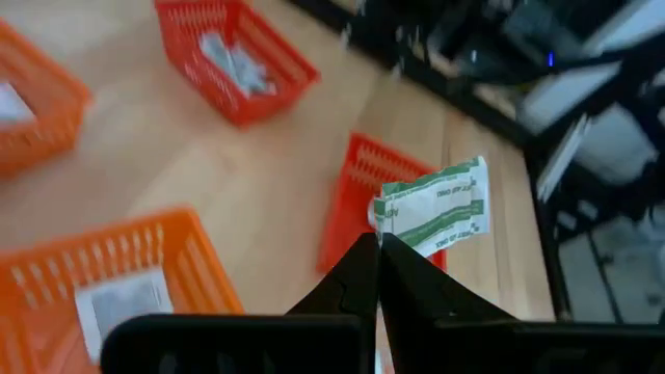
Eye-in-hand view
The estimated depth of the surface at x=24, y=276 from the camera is 0.191 m.
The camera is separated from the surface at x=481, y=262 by 0.414 m.
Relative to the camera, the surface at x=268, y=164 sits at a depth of 0.360 m.
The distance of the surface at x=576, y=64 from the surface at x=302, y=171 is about 0.503 m.
